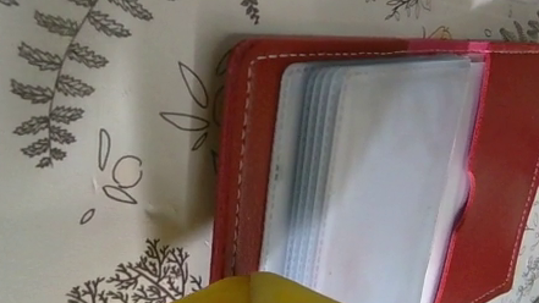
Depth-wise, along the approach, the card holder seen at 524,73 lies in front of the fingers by 3 inches.
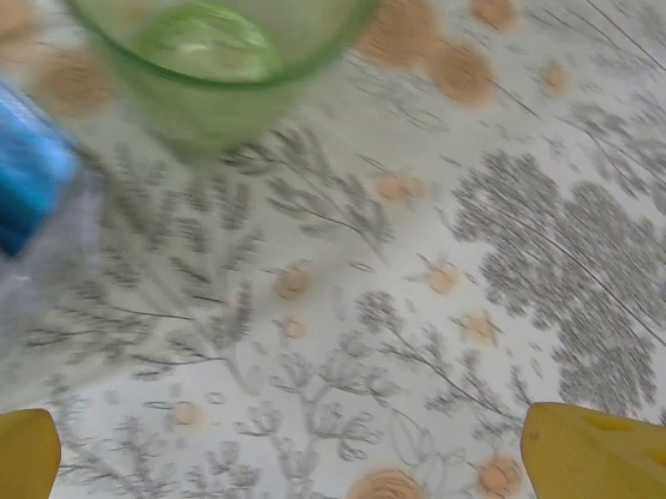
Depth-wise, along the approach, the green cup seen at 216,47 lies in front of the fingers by 6 inches.
